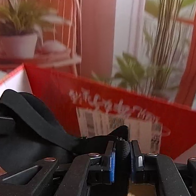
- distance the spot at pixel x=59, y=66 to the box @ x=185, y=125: 0.565m
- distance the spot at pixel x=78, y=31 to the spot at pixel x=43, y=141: 0.503m
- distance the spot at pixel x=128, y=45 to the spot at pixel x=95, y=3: 0.188m
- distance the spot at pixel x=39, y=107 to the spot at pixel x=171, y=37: 0.576m
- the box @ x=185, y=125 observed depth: 0.234m
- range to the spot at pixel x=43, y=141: 0.221m
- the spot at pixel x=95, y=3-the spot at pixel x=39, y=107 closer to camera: the spot at pixel x=39, y=107
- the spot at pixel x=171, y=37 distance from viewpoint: 0.652m
